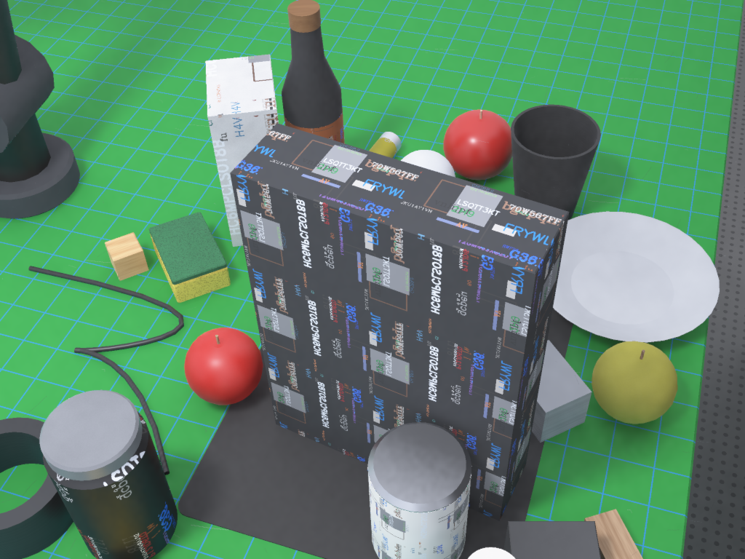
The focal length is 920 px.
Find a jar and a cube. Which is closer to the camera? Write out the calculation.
Jar: pixel (109, 475), depth: about 63.5 cm
Cube: pixel (126, 256), depth: about 92.0 cm
Comparison: 63.5 < 92.0
Closer: jar
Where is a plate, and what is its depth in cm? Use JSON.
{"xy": [634, 278], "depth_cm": 91.3}
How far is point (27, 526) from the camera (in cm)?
70.5
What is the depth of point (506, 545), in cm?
69.7
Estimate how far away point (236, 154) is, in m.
0.88
